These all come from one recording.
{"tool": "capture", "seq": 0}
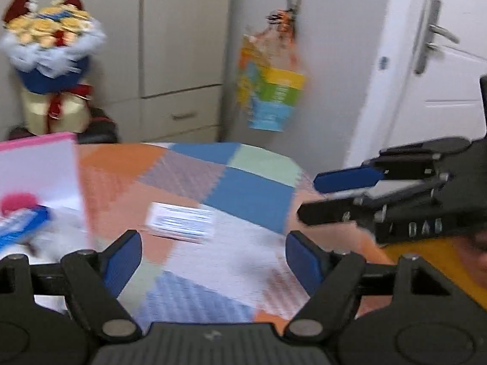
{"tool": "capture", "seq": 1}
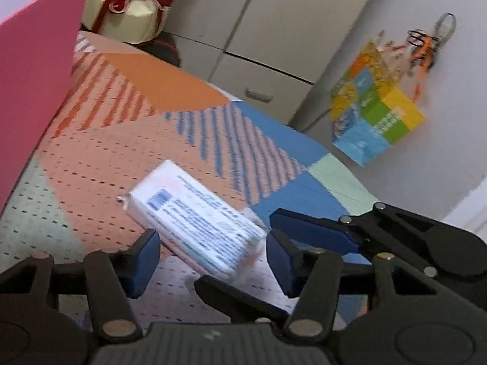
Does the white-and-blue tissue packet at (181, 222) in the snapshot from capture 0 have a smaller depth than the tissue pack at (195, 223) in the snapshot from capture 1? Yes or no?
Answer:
No.
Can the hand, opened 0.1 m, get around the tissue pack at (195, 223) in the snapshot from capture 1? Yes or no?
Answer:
Yes.
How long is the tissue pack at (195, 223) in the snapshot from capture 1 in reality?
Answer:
Approximately 0.080 m.
